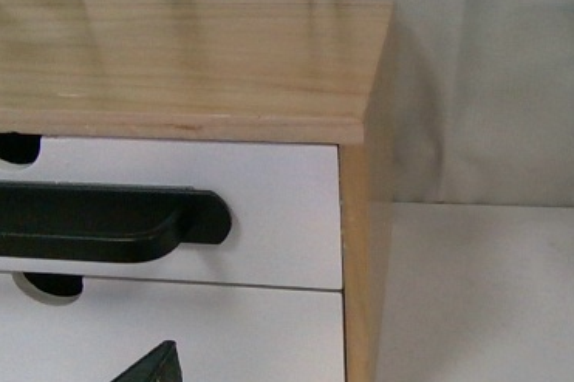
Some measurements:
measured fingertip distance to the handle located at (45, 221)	233 mm
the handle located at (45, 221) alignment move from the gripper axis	left by 154 mm, down by 69 mm
